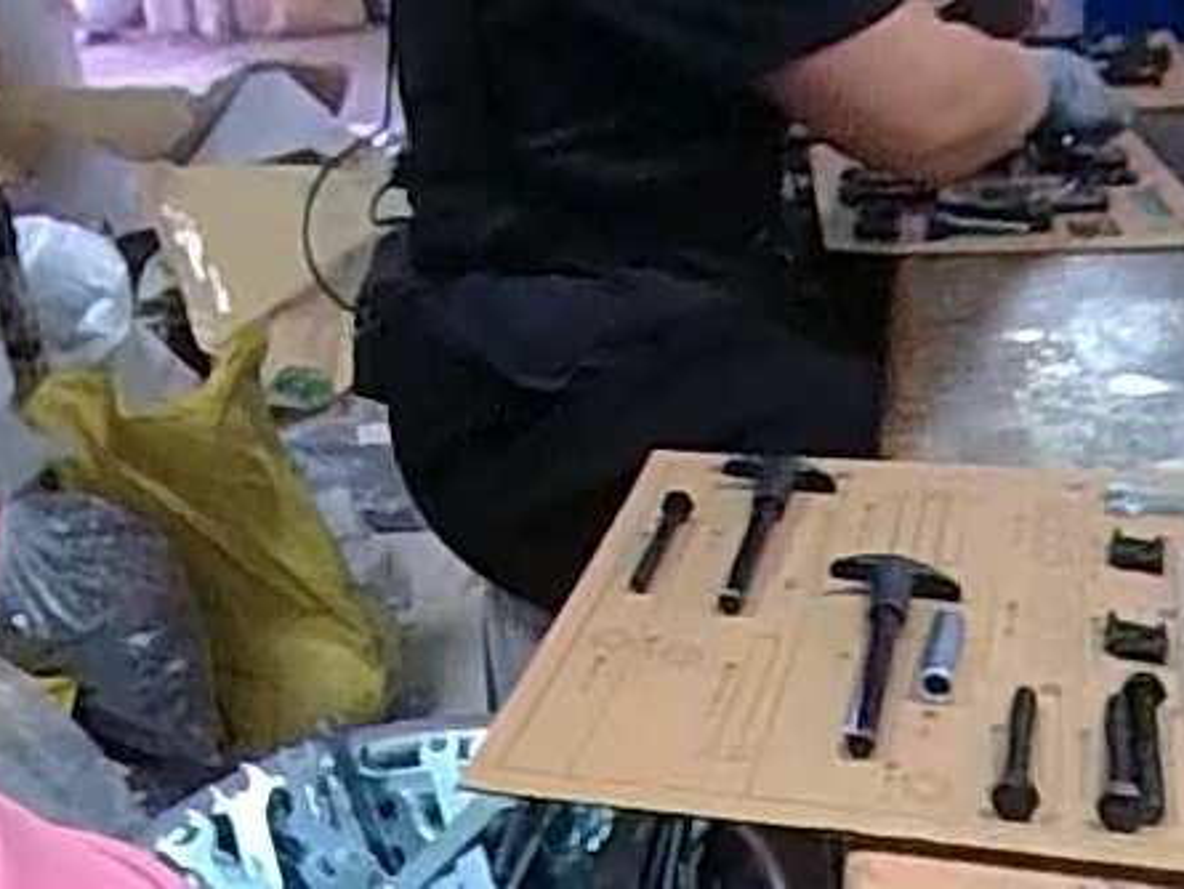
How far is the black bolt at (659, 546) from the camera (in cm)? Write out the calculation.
Edge pixels: (685, 492), (635, 592)
Actual span ≈ 5.3 cm
Span in pixels = √((685 - 635)² + (592 - 492)²) = 112 px
Focal length ≈ 1490 px
Distance from the camera = focal length × actual span / span in pixels = 1490 × 5.3 / 112 = 70.5 cm
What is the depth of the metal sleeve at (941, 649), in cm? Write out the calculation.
Edge pixels: (953, 608), (929, 699)
Actual span ≈ 3.8 cm
Span in pixels = √((953 - 929)² + (699 - 608)²) = 94 px
Distance from the camera = focal length × actual span / span in pixels = 1490 × 3.8 / 94 = 60.2 cm
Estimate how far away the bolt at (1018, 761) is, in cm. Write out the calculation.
Edge pixels: (1017, 688), (1016, 822)
Actual span ≈ 4.9 cm
Span in pixels = √((1017 - 1016)² + (822 - 688)²) = 134 px
Distance from the camera = focal length × actual span / span in pixels = 1490 × 4.9 / 134 = 54.5 cm
